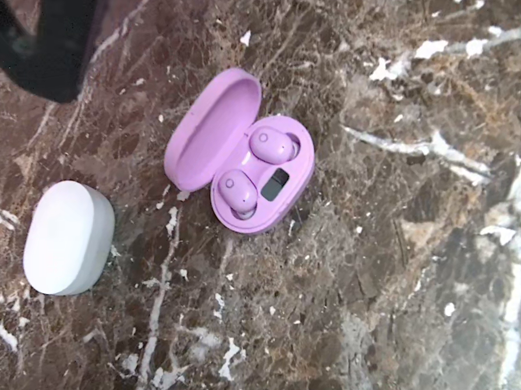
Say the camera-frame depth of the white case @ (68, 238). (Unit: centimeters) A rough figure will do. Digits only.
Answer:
21
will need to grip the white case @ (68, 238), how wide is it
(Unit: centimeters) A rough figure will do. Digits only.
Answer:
4
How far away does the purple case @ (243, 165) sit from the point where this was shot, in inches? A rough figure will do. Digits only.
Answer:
8
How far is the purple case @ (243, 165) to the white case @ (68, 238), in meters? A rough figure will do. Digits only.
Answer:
0.10
